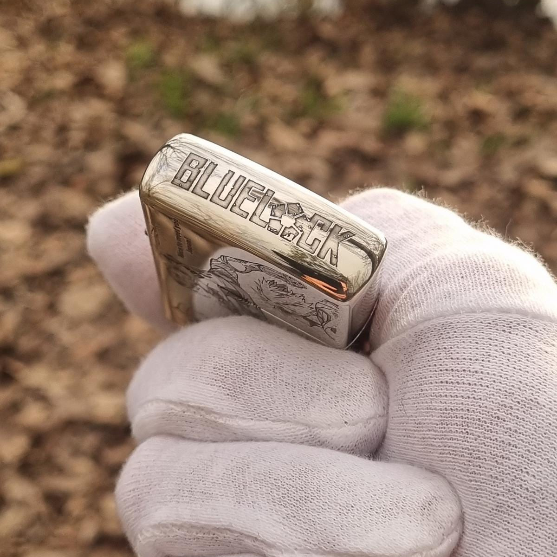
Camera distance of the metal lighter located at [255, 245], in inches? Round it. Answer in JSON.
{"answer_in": 5}
